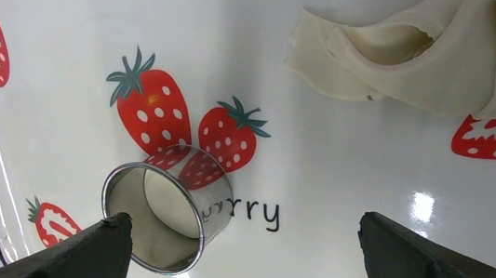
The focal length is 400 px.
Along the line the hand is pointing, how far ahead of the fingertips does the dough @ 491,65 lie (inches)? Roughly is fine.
1in
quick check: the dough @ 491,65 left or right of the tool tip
right
